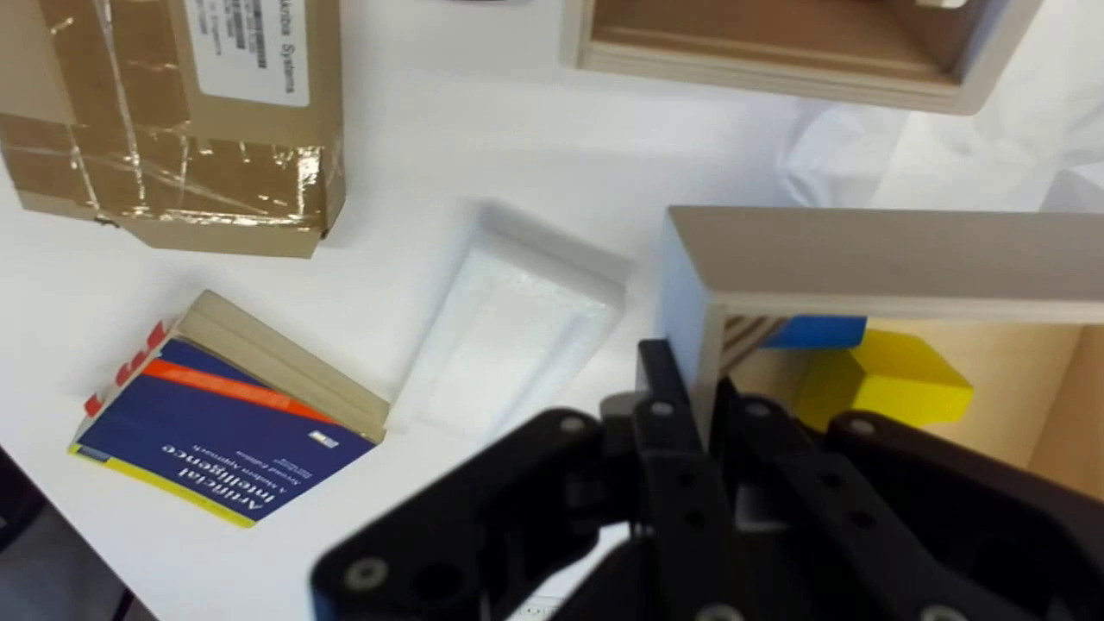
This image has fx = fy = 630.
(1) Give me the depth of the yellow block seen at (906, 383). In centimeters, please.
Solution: Close to 16.8 centimeters.
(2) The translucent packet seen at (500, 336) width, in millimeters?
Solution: Probably around 118 millimeters.
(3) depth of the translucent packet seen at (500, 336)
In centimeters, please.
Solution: Close to 47.8 centimeters.
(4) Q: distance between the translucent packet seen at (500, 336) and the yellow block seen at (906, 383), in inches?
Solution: Estimated: 13.3 inches.
